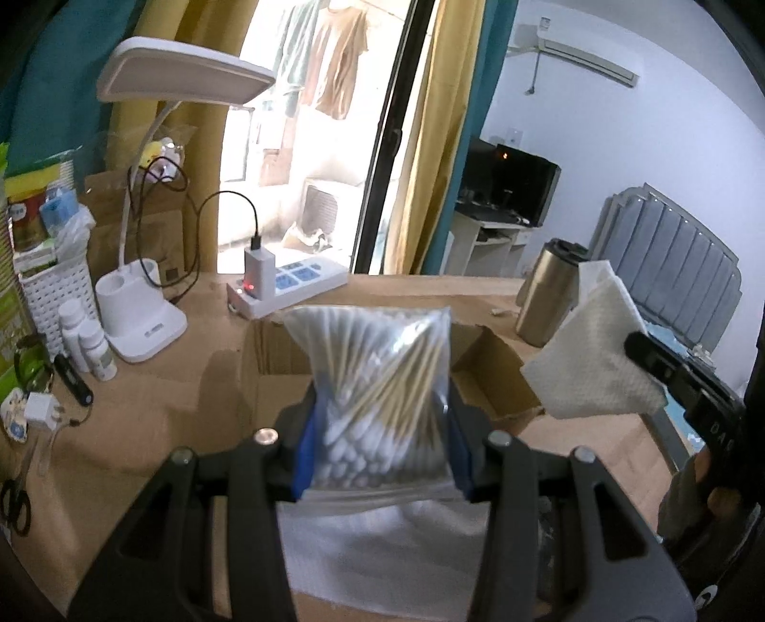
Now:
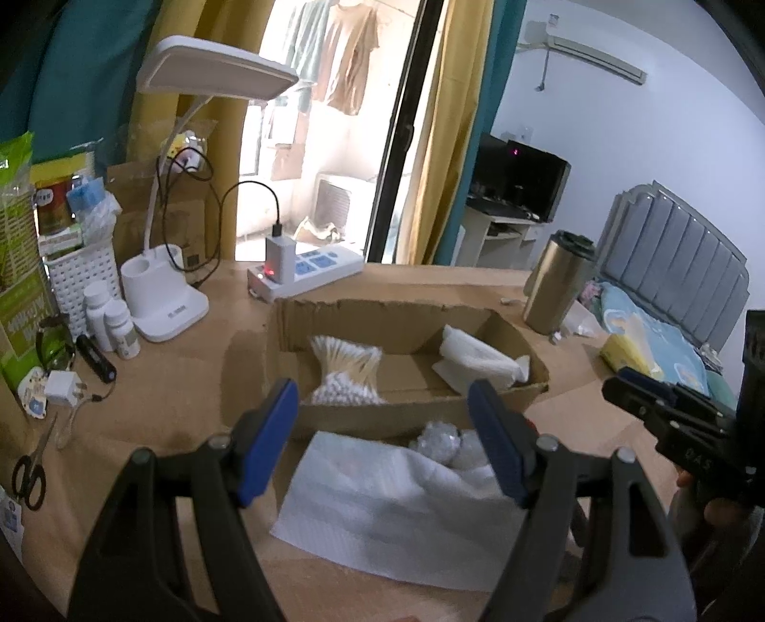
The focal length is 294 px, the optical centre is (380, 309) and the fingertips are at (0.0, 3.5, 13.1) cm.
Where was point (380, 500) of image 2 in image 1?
[365, 536]
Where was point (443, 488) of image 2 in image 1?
[432, 523]
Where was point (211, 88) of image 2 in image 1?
[178, 93]
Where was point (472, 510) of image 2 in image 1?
[462, 544]
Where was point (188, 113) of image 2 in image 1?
[158, 120]
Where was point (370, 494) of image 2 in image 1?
[355, 530]
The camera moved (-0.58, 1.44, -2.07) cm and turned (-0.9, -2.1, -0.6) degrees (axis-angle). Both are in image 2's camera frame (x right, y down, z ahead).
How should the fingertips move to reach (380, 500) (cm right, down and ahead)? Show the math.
Match in image 1: (365, 536)
Lens distortion: too large to triangulate
Estimated depth ≈ 17.7 cm
Right of the camera ≈ 0.0 cm
Down from the camera ≈ 13.6 cm
Offset = (right, down, depth) − fingertips = (0.0, 13.6, 17.7) − (0.0, 3.5, 13.1) = (0.0, 10.1, 4.6) cm
Between the fingers? no
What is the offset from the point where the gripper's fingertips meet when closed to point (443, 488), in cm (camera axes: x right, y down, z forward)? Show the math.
Match in image 1: (432, 523)
Lens distortion: too large to triangulate
Estimated depth ≈ 18.4 cm
Right of the camera ≈ 4.6 cm
Down from the camera ≈ 13.2 cm
Offset = (right, down, depth) − fingertips = (4.6, 13.2, 18.4) − (0.0, 3.5, 13.1) = (4.6, 9.7, 5.3) cm
Between the fingers? no
